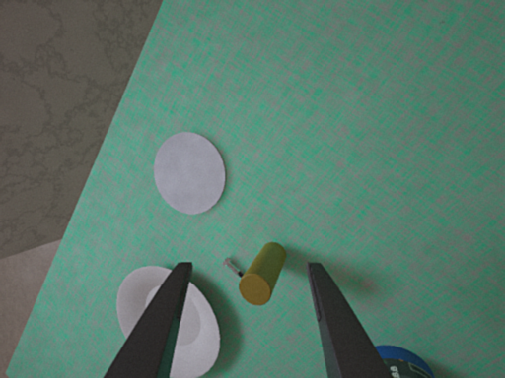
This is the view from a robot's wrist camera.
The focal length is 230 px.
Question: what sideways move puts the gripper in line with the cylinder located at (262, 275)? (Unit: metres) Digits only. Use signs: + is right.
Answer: 0.010

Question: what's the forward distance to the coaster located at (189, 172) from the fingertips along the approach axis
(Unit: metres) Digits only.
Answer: 0.133

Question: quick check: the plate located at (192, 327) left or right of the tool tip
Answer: left

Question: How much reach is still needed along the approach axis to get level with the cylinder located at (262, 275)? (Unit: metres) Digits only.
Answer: 0.022

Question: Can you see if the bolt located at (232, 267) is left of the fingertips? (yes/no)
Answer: Yes.

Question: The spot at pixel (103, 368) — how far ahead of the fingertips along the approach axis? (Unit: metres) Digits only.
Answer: 0.029

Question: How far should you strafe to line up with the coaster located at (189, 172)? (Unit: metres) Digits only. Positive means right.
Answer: -0.066

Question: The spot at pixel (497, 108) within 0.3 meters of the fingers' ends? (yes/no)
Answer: Yes.

